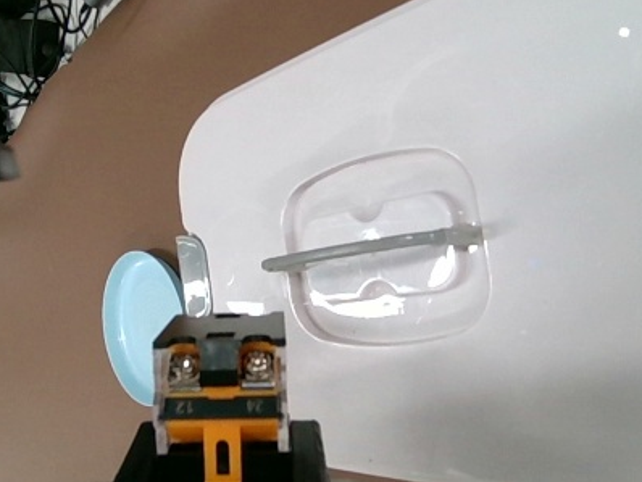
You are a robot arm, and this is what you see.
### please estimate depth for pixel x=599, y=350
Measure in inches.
Roughly 10 in.

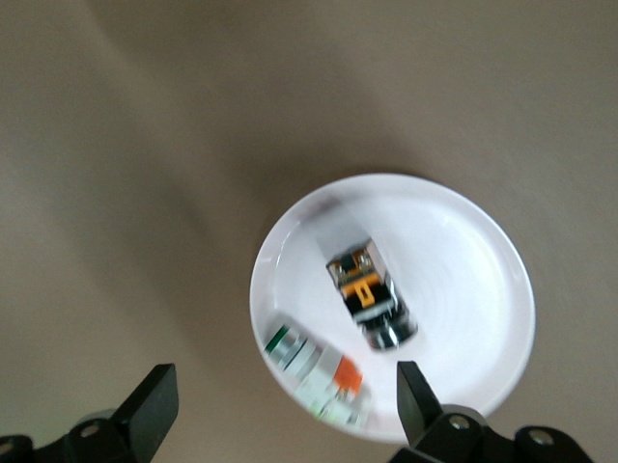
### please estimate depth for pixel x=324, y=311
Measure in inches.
Roughly 11 in.

